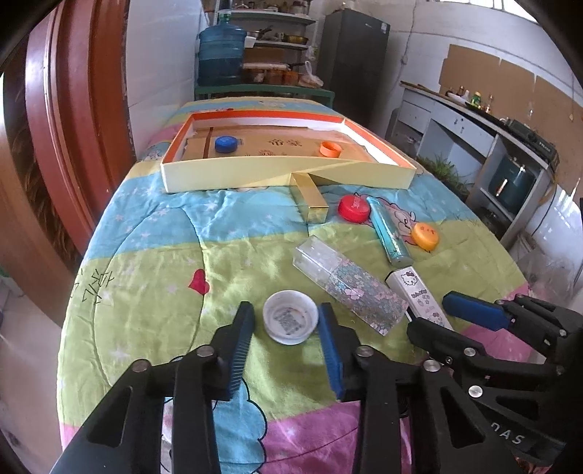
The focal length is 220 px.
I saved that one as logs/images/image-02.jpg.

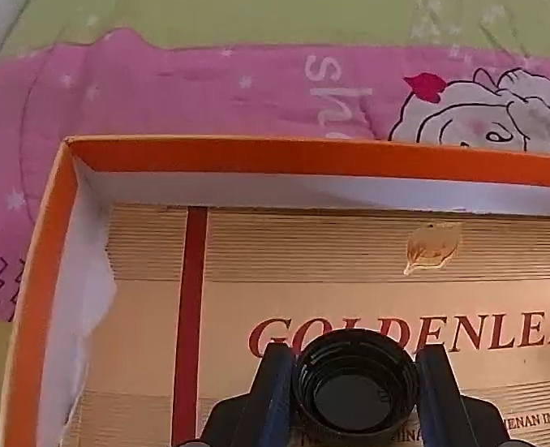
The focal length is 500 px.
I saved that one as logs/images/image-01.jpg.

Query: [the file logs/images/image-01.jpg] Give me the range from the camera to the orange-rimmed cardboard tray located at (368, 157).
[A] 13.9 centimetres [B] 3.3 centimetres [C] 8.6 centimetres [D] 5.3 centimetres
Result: A
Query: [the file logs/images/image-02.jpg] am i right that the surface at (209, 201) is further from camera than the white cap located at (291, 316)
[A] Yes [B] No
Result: A
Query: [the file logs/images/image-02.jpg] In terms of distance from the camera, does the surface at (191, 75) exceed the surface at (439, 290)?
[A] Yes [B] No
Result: A
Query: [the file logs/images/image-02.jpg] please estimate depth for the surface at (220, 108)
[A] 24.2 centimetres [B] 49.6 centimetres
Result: B
